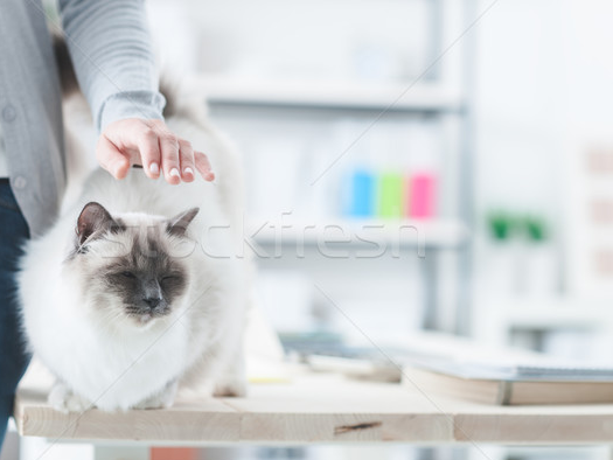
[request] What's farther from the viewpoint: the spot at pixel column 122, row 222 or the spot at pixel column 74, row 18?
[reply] The spot at pixel column 74, row 18
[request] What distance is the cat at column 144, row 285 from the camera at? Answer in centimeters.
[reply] 99.6cm
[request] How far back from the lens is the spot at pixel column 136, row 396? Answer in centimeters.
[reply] 101.2cm
